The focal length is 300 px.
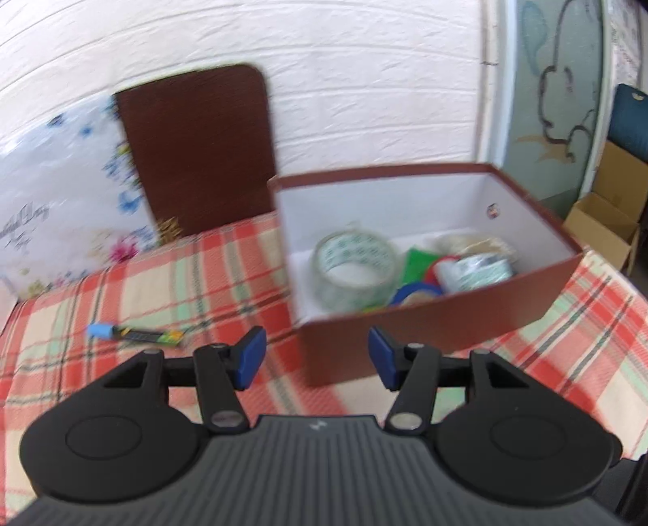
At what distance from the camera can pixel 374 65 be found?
1.439 ft

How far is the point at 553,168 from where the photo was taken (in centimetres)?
81.8

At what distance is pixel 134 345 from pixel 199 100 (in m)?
0.327

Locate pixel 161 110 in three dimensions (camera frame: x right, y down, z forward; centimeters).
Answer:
(-21.0, -20.5, 33.6)

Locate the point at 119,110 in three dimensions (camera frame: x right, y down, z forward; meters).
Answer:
(-0.265, -0.204, 0.307)

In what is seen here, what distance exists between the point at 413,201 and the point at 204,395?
35.2 cm

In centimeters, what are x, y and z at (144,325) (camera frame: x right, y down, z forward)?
(-20.2, 7.7, 31.0)

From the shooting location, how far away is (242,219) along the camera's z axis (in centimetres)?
47.6

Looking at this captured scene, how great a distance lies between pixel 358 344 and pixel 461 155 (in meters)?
0.618

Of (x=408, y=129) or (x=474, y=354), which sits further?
(x=408, y=129)

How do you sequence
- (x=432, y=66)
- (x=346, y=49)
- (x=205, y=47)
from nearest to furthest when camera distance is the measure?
1. (x=205, y=47)
2. (x=346, y=49)
3. (x=432, y=66)

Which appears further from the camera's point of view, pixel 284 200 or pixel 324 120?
pixel 324 120

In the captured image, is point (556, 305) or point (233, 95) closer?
point (556, 305)

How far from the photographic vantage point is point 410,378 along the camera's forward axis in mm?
78

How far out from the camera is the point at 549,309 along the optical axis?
0.290 m

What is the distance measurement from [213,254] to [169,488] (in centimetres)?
38.3

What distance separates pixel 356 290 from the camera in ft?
0.921

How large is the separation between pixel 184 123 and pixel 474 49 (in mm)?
610

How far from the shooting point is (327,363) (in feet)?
0.716

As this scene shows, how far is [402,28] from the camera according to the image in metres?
0.408

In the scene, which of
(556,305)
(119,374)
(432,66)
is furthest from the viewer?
(432,66)

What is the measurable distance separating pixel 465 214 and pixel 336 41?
13.32 inches

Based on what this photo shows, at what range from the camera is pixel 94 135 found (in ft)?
1.007
